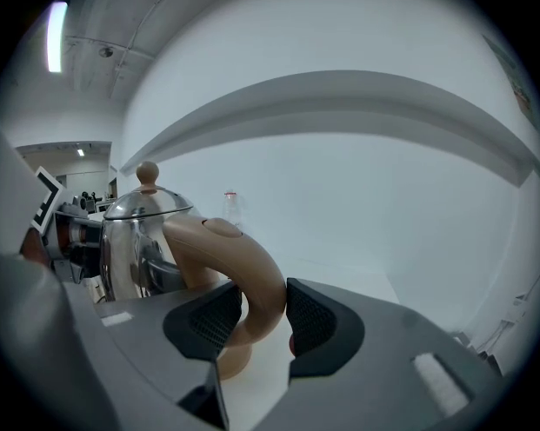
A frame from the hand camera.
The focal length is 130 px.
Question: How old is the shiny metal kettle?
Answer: Can't tell from the photo.

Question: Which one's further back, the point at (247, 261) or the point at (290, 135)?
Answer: point at (290, 135)

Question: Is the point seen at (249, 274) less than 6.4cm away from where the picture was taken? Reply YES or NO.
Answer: NO

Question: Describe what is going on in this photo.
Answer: A gripper's dark ridged fingers are at a curved tan handle, close to the camera. A shiny metal kettle with a lid topped by a round brown knob is just behind it on the left. The background is mostly white wall, with a lit ceiling light at the upper left.

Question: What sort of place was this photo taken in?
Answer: It was taken indoors, in a room with plain white walls.

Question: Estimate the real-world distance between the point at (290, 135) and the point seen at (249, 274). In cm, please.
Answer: 47.6

